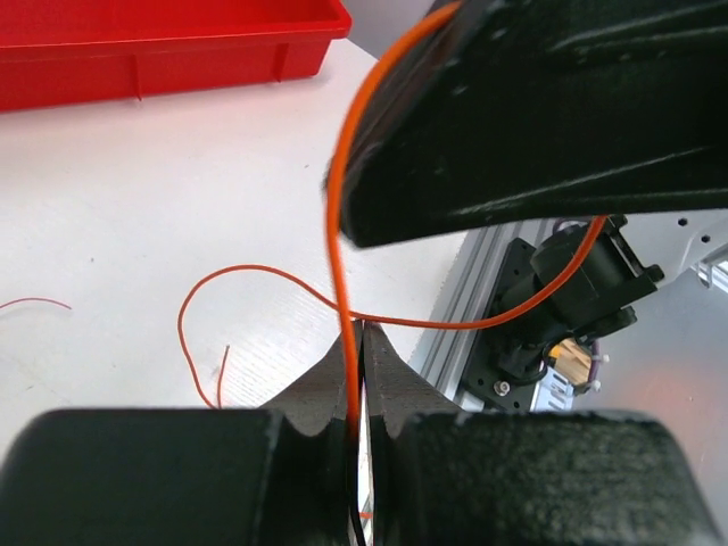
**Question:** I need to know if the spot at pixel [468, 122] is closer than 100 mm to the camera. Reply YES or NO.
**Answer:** YES.

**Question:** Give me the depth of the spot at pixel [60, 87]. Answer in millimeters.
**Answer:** 364

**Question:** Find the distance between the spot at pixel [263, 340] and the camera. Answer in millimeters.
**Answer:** 356

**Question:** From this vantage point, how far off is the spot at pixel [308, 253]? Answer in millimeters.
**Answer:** 402

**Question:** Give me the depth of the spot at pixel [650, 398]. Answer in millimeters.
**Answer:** 478

